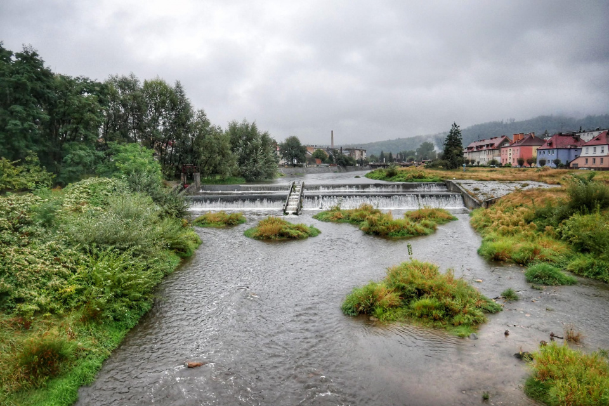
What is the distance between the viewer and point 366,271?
38.0ft

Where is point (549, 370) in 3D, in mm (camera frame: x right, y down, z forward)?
(3850, 2625, 5488)

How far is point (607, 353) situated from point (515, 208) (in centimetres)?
1355

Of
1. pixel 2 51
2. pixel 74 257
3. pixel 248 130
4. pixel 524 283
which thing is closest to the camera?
pixel 74 257

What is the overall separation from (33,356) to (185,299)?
12.6 ft

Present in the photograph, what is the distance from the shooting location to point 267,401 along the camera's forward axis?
215 inches

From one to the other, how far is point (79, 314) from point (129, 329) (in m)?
1.08

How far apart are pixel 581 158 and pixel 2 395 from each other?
80.9m

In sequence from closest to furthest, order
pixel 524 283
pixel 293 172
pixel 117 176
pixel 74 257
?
pixel 74 257 < pixel 524 283 < pixel 117 176 < pixel 293 172

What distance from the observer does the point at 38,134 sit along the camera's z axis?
83.6 ft

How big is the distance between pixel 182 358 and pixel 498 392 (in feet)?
17.7

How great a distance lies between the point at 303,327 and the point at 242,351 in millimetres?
1534

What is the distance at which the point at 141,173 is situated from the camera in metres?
18.0

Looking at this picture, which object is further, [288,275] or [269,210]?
[269,210]

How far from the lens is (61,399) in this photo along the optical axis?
5238 mm

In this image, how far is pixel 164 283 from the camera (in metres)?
10.5

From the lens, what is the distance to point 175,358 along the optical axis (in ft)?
21.5

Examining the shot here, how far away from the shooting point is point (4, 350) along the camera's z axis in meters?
5.56

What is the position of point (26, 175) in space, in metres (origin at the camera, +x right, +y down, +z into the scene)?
(-16.45, -1.64, 20.72)

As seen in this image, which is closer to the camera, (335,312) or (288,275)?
(335,312)

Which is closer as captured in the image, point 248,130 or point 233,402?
point 233,402

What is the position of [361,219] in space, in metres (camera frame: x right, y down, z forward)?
(3.35, 0.95, 20.62)

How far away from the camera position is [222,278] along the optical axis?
11039mm
